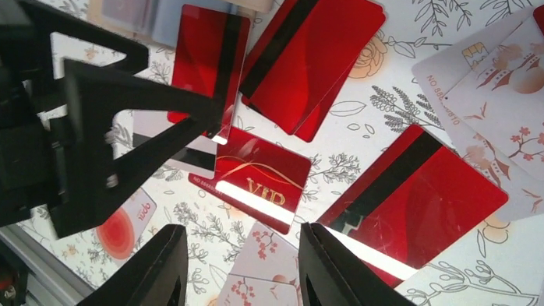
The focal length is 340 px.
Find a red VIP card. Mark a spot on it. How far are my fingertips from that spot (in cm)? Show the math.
Where the fingertips would meet: pixel (247, 241), depth ≈ 9.5 cm
Red VIP card: pixel (259, 181), depth ≈ 22.2 cm
Forward = object depth − fingertip depth = 22.2 − 9.5 = 12.7 cm
Right of the fingertips ≈ 1.0 cm
Down from the fingertips ≈ 0.6 cm
Total distance = √(forward² + right² + down²) = √(12.7² + 1.0² + 0.6²) = 12.8 cm
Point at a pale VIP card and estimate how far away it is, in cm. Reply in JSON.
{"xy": [508, 99], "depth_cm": 15.0}
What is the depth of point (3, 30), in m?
0.14
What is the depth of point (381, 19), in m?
0.17
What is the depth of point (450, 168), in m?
0.17
